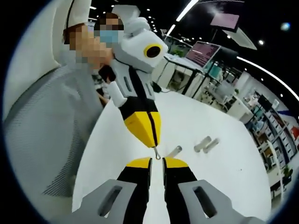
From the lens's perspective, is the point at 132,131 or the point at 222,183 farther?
the point at 222,183

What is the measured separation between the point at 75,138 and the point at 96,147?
0.066 metres

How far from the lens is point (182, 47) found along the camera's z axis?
4.351 metres

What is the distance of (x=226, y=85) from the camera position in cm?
219.9

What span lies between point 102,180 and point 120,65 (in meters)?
0.209

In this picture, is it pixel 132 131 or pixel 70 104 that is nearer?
pixel 132 131

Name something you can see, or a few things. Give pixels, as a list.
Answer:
- cotter pin (157, 154)

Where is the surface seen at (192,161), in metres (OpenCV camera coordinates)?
(0.109, 0.138, 0.249)

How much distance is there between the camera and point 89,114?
23.3 centimetres

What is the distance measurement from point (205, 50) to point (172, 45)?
4836 mm

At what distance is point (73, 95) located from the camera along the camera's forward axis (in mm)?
173

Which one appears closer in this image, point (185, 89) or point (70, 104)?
point (70, 104)

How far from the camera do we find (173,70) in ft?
5.938

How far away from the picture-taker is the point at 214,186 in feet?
0.638

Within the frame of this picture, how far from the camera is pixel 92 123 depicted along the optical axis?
243 mm

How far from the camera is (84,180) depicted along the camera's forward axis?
0.412 ft

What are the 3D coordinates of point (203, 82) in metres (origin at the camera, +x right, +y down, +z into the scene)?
(1.068, -0.687, 1.877)
